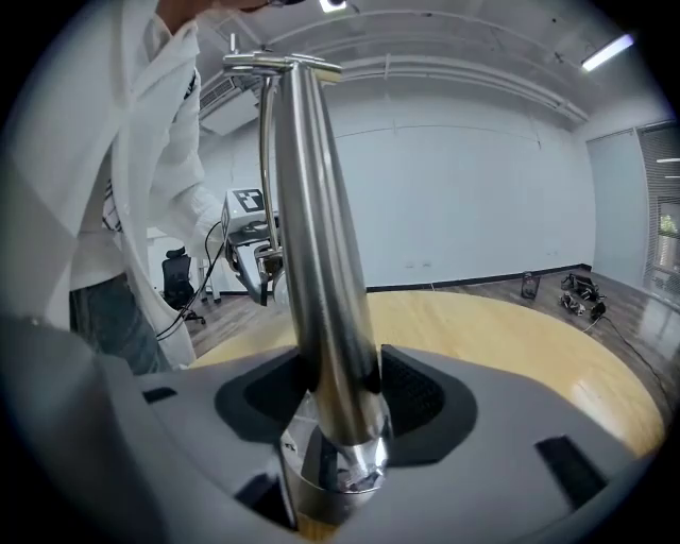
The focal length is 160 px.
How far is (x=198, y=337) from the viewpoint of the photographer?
1409 mm

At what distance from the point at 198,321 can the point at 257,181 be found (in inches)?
93.75

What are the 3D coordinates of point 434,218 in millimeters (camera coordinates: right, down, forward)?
(1161, -624, 1793)

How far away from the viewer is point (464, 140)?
1.446 meters

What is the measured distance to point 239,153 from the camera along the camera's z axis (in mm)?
2297

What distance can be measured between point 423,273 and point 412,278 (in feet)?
0.513

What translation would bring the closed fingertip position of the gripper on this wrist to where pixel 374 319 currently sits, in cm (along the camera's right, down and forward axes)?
(6.6, 3.7, 16.6)

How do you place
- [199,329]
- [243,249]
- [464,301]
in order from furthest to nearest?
1. [199,329]
2. [464,301]
3. [243,249]

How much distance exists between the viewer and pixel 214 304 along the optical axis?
2.322 m

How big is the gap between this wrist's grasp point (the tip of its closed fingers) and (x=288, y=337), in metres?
0.177

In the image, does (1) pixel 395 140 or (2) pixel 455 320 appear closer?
(2) pixel 455 320

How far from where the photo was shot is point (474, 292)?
1.632m

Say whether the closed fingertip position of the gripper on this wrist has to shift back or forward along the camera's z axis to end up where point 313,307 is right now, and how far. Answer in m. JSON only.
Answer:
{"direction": "back", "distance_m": 0.033}

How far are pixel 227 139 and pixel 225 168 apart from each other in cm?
64.1

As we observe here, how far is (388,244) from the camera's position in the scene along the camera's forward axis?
1998mm

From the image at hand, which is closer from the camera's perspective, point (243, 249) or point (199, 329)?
point (243, 249)

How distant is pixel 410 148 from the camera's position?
5.433 feet

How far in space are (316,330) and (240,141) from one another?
3.739 meters

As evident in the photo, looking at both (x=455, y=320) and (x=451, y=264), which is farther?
(x=451, y=264)

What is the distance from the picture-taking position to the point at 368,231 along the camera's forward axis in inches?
79.60

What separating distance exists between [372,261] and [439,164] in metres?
1.549

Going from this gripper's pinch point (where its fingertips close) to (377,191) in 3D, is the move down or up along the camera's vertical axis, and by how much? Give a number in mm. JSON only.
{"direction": "up", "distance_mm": 1019}

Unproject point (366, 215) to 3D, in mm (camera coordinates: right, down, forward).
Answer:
(319, -682, 1984)

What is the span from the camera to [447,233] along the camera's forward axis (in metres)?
1.788

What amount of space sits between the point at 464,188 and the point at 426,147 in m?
0.716

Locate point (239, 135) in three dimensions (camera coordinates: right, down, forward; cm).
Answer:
(-193.2, -252.9, 221.4)

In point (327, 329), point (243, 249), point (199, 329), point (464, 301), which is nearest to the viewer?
point (327, 329)
